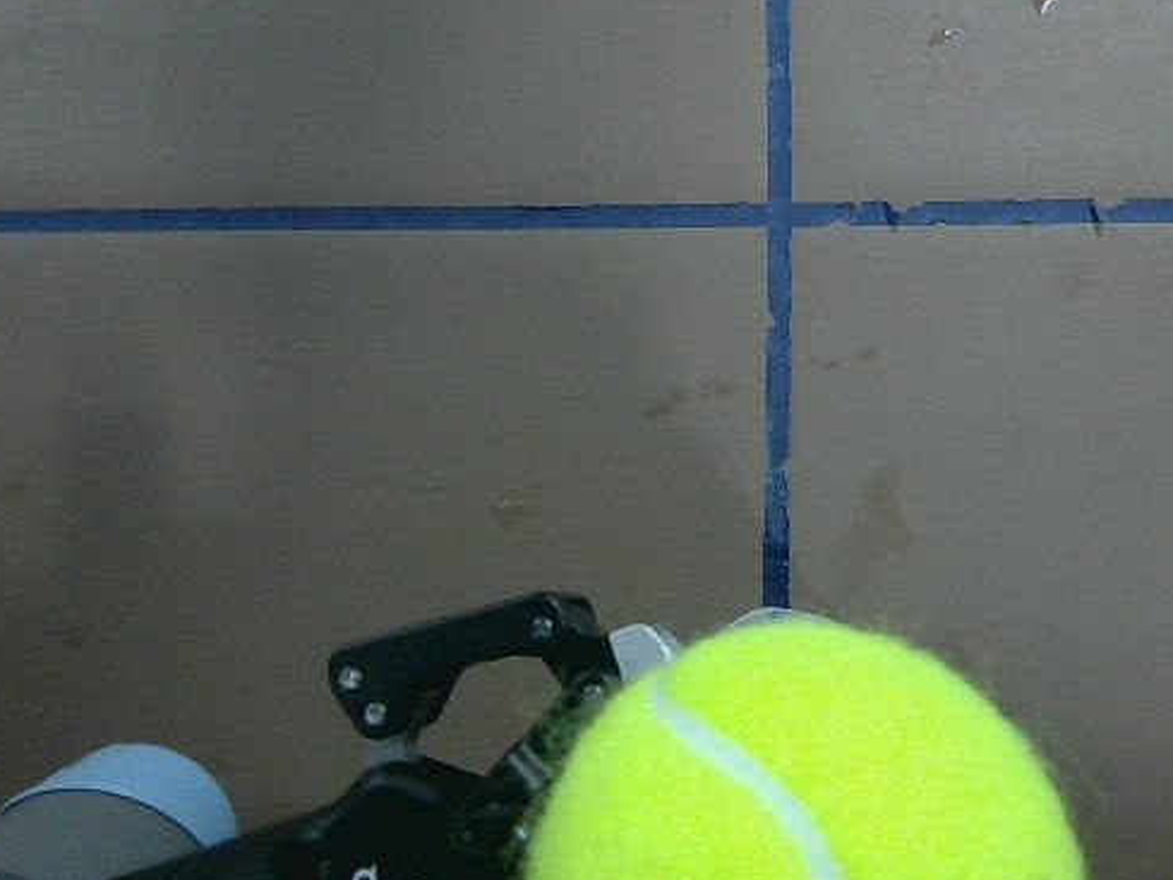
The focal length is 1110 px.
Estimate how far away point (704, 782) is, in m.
0.147
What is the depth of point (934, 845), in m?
0.149
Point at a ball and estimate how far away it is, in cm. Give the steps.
Location: (804, 794)
Edge pixels: (550, 793), (1059, 793)
Span in the image = 1059 - 550 = 509 px
True span ≈ 7.4 cm
Depth = focal length · true span / span in the image = 1110 · 7.4 / 509 = 16.1 cm
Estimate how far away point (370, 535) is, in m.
0.460
